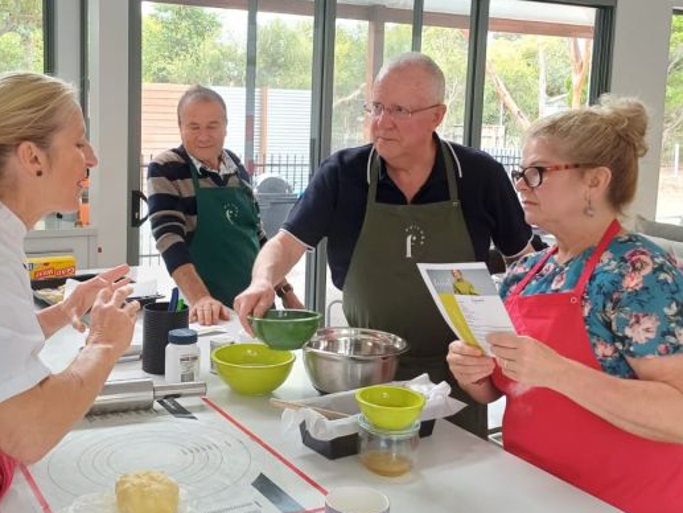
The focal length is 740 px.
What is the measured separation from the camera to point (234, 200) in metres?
2.80

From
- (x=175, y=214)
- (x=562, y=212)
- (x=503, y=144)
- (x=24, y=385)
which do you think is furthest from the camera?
(x=503, y=144)

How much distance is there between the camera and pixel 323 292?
4760 millimetres

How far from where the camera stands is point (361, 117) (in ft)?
15.4

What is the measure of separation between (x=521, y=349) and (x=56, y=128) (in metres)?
0.91

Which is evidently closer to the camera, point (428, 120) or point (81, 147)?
point (81, 147)

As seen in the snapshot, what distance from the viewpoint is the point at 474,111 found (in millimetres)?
5180

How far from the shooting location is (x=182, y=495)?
4.09 ft

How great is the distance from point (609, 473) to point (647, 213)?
5.06 m

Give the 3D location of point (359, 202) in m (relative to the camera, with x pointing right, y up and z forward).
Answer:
(0.05, 0.16, 2.18)

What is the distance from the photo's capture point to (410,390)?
58.8 inches

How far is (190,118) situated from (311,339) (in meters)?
1.25

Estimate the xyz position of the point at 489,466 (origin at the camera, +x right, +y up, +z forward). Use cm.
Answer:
(27, -39, 148)

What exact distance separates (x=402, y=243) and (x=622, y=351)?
31.0 inches

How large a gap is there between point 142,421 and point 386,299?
0.81 m

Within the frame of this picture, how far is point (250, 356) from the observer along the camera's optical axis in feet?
5.95

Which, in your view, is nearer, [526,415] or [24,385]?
[24,385]

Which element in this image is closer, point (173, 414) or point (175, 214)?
point (173, 414)

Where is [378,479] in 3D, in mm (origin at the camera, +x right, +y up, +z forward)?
(63, -401, 1397)

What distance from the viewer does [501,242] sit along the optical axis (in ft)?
7.35

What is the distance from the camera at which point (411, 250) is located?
2.11 m

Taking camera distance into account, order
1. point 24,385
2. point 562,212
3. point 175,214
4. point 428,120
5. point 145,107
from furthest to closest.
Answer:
point 145,107 > point 175,214 > point 428,120 > point 562,212 > point 24,385

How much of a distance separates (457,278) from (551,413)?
1.19 ft
